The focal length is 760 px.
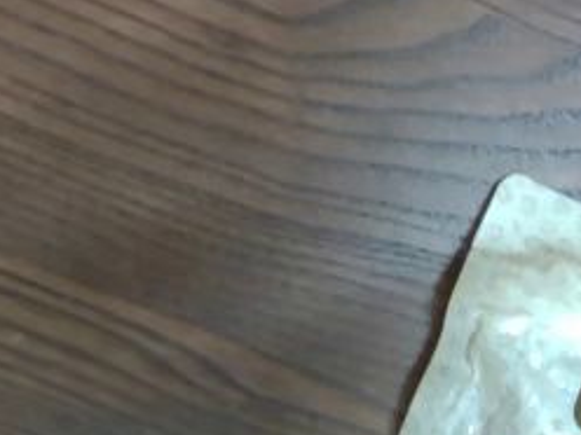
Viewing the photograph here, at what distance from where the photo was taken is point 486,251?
226mm

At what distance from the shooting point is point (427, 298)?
0.23 meters

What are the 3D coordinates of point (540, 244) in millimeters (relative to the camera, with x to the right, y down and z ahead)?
(75, 8, 226)

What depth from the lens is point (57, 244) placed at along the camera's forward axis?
9.33 inches

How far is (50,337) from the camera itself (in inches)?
9.31

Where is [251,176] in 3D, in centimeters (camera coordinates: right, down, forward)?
(-1.1, -1.2, 23.5)

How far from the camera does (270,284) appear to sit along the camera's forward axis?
0.23 meters

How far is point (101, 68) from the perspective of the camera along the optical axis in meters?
0.24

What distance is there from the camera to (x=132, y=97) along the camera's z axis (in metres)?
0.24

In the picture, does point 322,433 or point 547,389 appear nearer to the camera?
point 547,389

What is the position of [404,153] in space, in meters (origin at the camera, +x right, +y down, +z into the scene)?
(0.035, -0.019, 0.234)

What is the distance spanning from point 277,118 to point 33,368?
0.355 feet

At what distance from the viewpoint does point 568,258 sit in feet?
0.73

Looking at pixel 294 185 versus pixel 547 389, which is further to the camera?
pixel 294 185

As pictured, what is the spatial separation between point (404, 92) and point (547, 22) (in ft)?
0.16

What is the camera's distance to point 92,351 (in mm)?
236

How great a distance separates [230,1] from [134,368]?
0.380 ft

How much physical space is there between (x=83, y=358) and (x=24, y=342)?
1.9cm

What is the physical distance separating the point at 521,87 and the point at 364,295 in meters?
0.08

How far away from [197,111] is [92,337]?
0.08 m

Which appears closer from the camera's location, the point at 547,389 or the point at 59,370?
the point at 547,389
